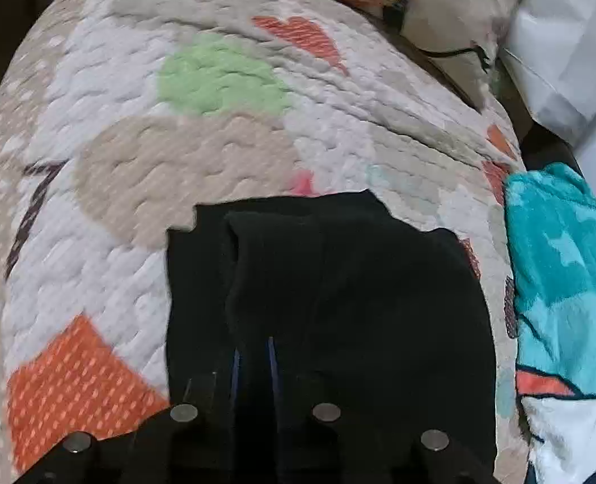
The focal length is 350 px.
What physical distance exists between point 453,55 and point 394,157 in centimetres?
22.1

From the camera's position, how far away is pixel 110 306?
0.14 meters

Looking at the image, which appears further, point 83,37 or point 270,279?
point 83,37

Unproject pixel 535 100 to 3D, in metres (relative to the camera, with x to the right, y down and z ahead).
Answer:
(0.428, -0.249, 0.475)

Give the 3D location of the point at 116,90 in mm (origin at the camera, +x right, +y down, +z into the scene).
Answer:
(-104, -90, 170)

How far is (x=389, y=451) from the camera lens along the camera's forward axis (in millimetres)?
64

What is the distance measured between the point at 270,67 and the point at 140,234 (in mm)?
167

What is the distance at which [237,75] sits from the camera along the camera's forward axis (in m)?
0.22

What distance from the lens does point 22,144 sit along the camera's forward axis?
0.14 m

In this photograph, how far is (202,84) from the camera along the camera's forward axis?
0.20 metres

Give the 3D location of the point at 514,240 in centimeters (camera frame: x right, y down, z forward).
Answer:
(26.4, -0.4, 36.5)

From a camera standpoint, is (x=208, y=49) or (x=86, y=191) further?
(x=208, y=49)

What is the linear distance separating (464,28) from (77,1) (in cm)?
42.5

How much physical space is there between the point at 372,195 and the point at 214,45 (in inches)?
6.24

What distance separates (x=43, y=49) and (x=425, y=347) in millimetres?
296

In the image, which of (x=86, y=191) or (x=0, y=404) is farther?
(x=86, y=191)

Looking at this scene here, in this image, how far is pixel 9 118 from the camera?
146mm

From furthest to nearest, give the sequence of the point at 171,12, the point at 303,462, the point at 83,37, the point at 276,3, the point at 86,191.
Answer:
1. the point at 276,3
2. the point at 171,12
3. the point at 83,37
4. the point at 86,191
5. the point at 303,462

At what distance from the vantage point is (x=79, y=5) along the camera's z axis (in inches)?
7.31

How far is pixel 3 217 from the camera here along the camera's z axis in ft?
0.42

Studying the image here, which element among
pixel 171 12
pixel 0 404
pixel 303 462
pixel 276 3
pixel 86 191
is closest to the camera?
pixel 303 462

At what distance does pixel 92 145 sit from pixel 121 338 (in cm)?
10.1

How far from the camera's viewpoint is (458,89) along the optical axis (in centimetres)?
43.1
